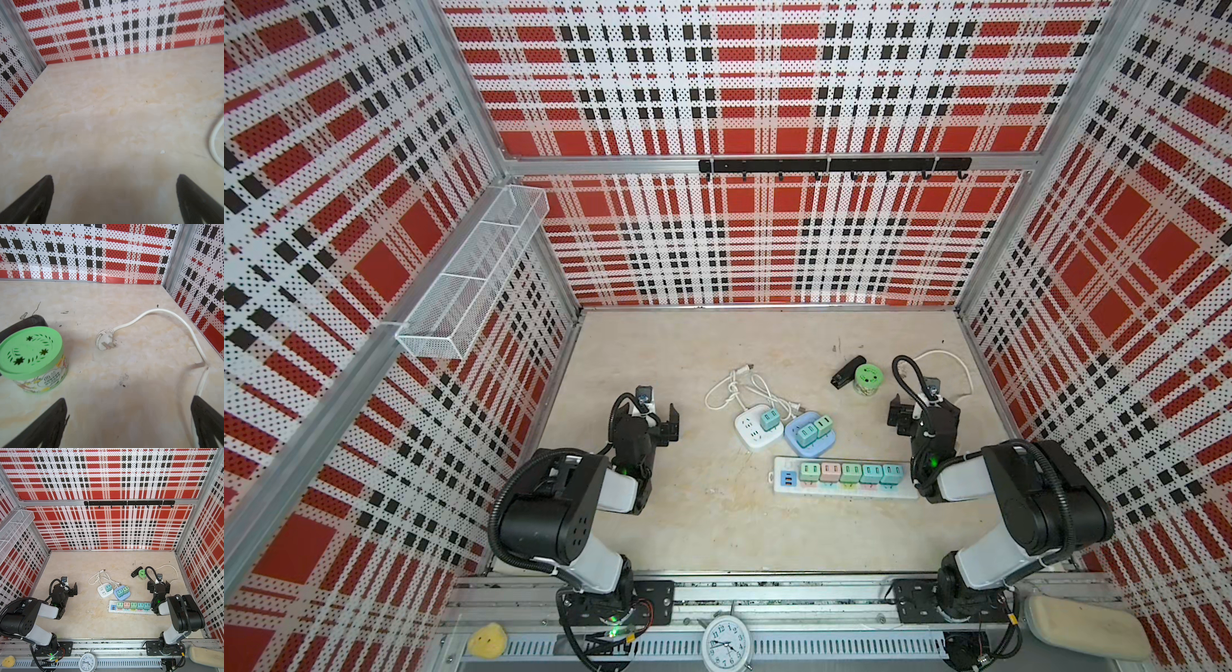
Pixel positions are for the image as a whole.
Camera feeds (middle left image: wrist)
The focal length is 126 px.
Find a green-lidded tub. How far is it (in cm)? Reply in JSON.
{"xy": [28, 354], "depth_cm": 14.4}
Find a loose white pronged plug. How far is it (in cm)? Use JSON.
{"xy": [104, 341], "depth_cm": 20.8}
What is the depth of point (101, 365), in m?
0.20
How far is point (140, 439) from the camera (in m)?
0.14
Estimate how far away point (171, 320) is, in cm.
30.9
